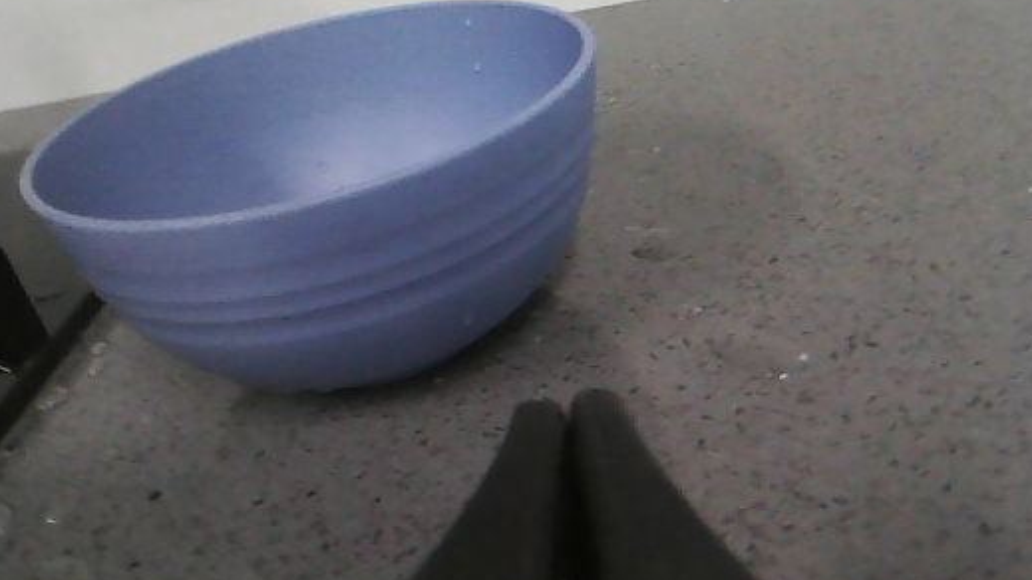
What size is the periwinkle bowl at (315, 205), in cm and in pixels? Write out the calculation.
Physical size ≈ 11.8 cm
Edge pixels: (77, 263), (589, 147)
Size in pixels = √((589 - 77)² + (263 - 147)²) = 525 px
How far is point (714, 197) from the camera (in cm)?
32.2
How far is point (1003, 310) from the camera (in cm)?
24.4
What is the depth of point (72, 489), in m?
0.247
